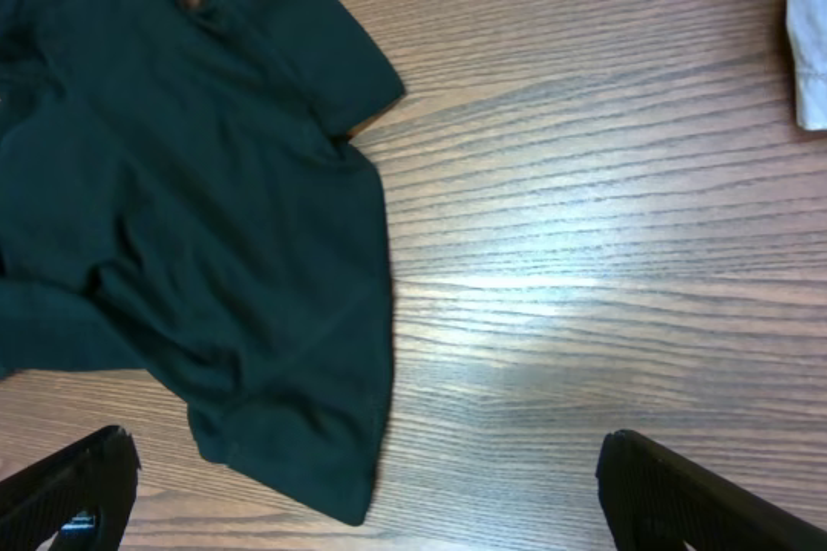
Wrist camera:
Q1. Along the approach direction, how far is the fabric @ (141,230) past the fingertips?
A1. The remaining forward travel before the fingers are even with the fabric @ (141,230) is 295 millimeters.

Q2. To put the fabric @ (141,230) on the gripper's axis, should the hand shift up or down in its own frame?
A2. To aim directly at the fabric @ (141,230), the end effector must shift, in its own frame, down.

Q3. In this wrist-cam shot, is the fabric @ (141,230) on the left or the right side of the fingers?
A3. In the photo, the fabric @ (141,230) is found to the left of the gripper.

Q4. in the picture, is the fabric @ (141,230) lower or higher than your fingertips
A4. In the picture, the fabric @ (141,230) appears higher than the fingertips.

